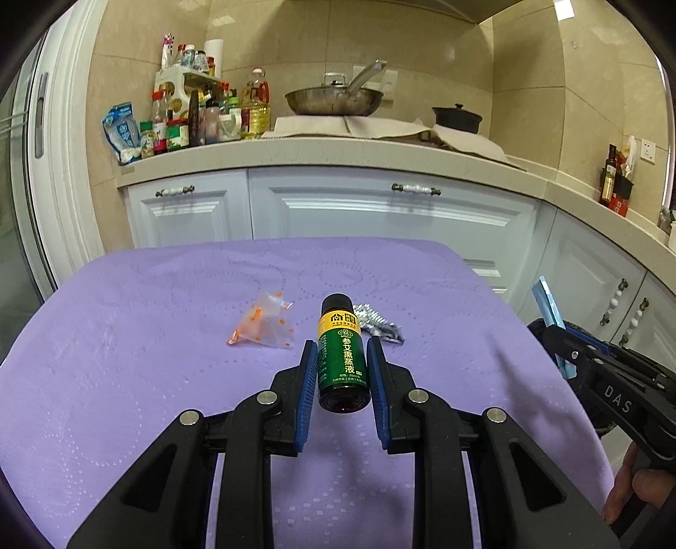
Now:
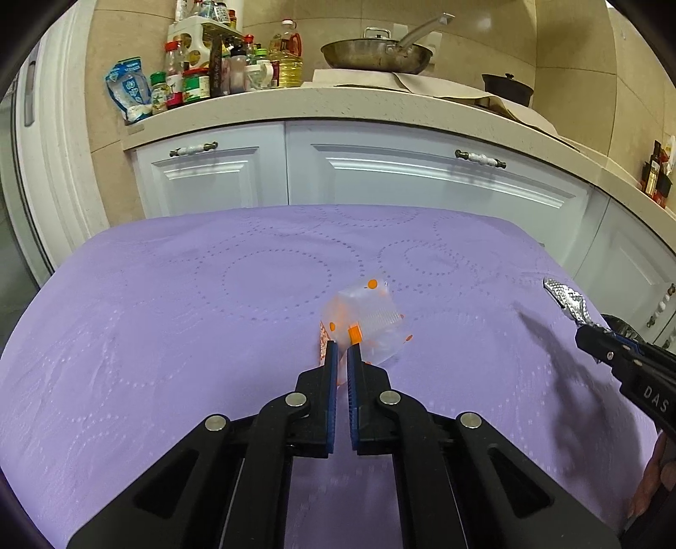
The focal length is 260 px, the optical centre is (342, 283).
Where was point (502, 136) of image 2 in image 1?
[436, 166]
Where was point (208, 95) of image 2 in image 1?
[187, 143]
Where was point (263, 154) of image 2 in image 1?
[230, 197]
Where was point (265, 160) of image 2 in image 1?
[233, 202]
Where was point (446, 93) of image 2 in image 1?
[386, 133]
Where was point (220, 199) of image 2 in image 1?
[197, 234]
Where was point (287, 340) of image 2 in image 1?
[223, 328]
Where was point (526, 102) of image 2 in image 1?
[475, 129]
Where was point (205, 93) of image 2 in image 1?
[185, 142]
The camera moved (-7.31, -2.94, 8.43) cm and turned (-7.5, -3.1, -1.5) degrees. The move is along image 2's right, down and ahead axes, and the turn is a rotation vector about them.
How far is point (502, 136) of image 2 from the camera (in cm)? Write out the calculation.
Match in image 1: (436, 166)
Lens distortion: too large to triangulate
Depth by eye ≈ 38.0 cm
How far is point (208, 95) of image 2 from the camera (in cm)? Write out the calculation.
Match in image 1: (187, 143)
Lens distortion: too large to triangulate
Depth by eye ≈ 41.3 cm
